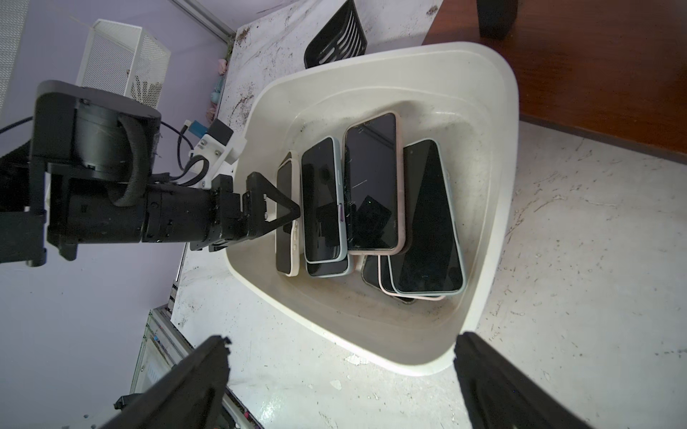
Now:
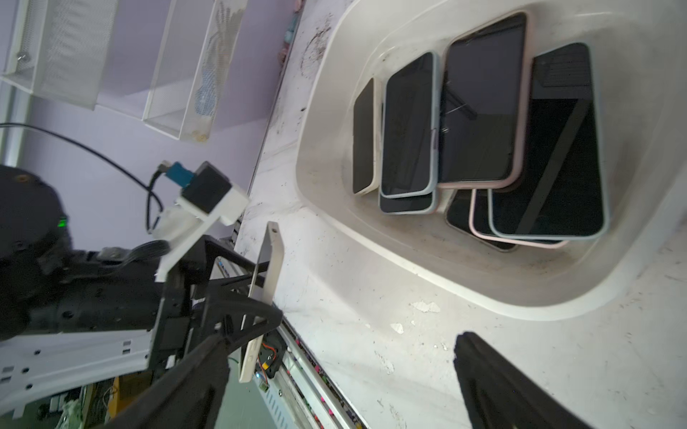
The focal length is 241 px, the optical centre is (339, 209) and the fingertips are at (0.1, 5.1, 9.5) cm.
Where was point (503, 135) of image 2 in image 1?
[390, 212]
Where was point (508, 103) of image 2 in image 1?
[390, 186]
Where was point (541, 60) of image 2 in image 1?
[409, 149]
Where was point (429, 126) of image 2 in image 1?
[335, 201]
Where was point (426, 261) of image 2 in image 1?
[345, 325]
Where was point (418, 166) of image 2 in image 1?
[332, 232]
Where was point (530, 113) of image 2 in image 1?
[405, 194]
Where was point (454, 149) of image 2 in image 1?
[357, 221]
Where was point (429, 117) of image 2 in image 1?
[335, 194]
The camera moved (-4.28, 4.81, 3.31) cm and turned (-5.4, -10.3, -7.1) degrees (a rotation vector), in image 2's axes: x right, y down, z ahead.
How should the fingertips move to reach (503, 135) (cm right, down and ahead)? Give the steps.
Match in image 1: (390, 212)
Lens distortion: small
With the camera's turn undone = (390, 212) rotated by (5.4, 10.3, 7.1) degrees = (438, 198)
Disparity in x = 438 − 503 = -65 px
Pixels from centre = 438 − 339 = 99 px
Depth = (focal length × move right − pixels from centre × move ahead) / disparity = (241 × (-4.28) − 99 × 3.31) / (-65) = (-1031.48 − 327.69) / (-65) = -1359.17 / (-65) = 20.9 cm
Right of the camera ≈ 14.3 cm
Down from the camera ≈ -6.0 cm
From the fingertips = (right, down, depth) − fingertips = (14.3, -6.0, 20.9) − (0.1, 5.1, 9.5) = (14.2, -11.1, 11.4) cm
Would closing now pinch that exact spot? no
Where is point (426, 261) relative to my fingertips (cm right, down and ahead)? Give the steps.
Match in image 1: (345, 325)
Lens distortion: small
With the camera's turn undone = (345, 325) rotated by (5.4, 10.3, 7.1) degrees = (375, 302)
Disparity in x = 375 − 426 = -51 px
Pixels from centre = 375 − 339 = 36 px
Depth = (focal length × move right − pixels from centre × move ahead) / disparity = (241 × (-4.28) − 36 × 3.31) / (-51) = (-1031.48 − 119.16) / (-51) = -1150.64 / (-51) = 22.6 cm
Right of the camera ≈ 8.1 cm
Down from the camera ≈ 4.5 cm
From the fingertips = (right, down, depth) − fingertips = (8.1, 4.5, 22.6) − (0.1, 5.1, 9.5) = (8.0, -0.6, 13.1) cm
Would closing now pinch that exact spot? no
